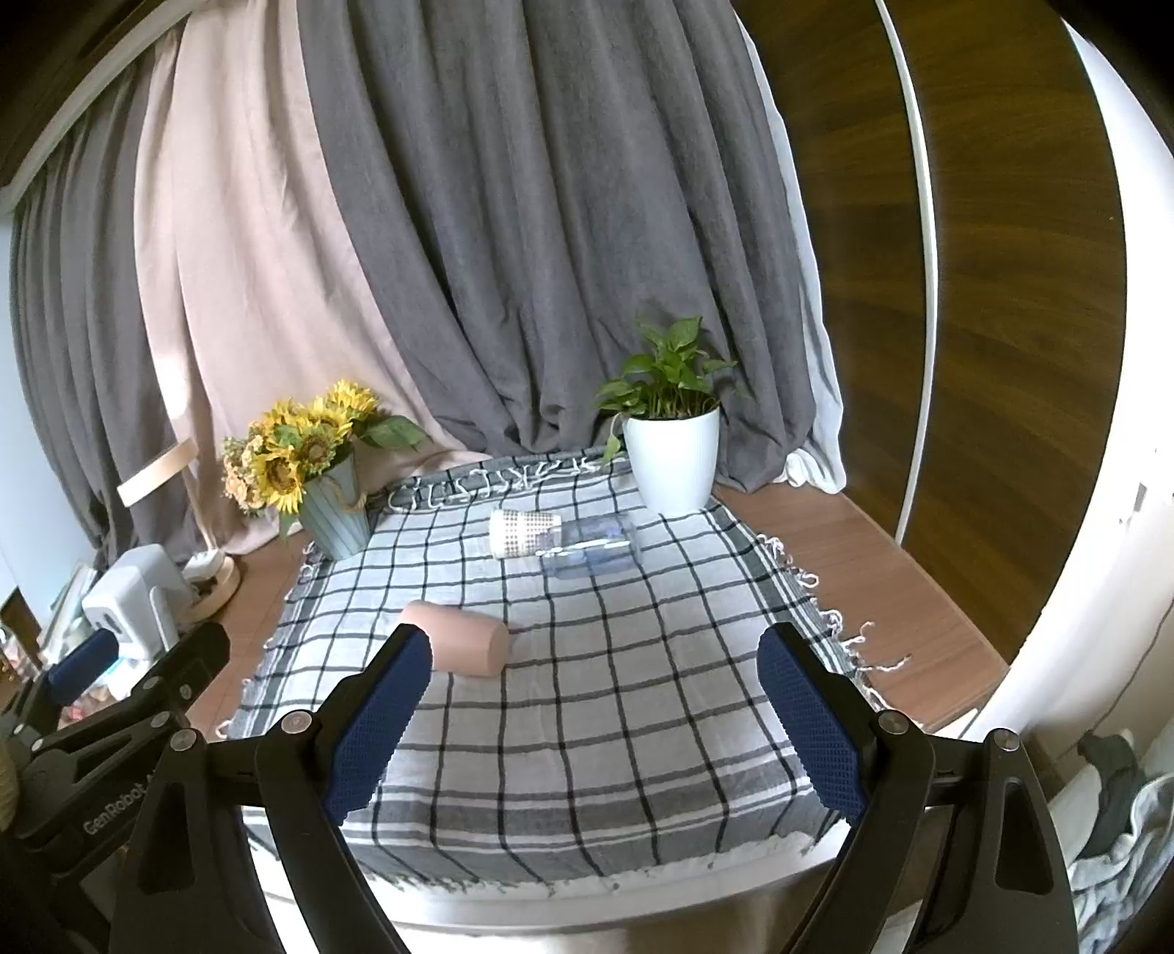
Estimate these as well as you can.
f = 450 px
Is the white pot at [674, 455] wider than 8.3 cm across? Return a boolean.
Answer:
true
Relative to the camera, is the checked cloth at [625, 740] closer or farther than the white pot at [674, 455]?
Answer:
closer
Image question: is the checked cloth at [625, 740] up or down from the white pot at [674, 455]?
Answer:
down
